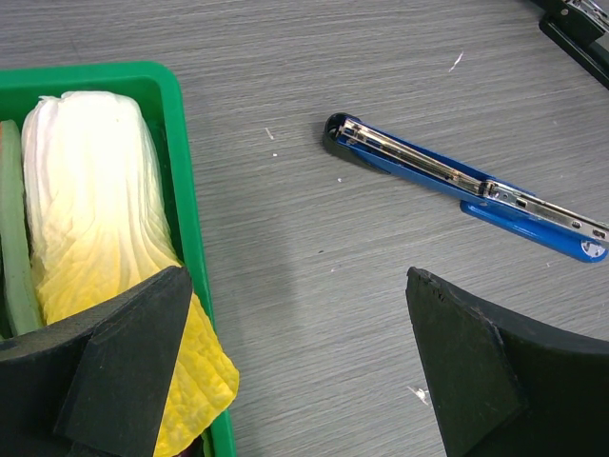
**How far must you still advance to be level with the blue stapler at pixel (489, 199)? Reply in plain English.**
Approx. 5.1 inches.

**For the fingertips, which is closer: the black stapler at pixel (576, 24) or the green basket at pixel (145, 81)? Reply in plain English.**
The green basket is the nearer one.

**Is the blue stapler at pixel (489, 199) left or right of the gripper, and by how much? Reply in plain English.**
Close to 6.1 inches to the right.

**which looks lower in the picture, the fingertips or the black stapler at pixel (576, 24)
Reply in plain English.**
In the picture, the fingertips appear lower than the black stapler at pixel (576, 24).

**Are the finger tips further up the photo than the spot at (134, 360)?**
Yes.

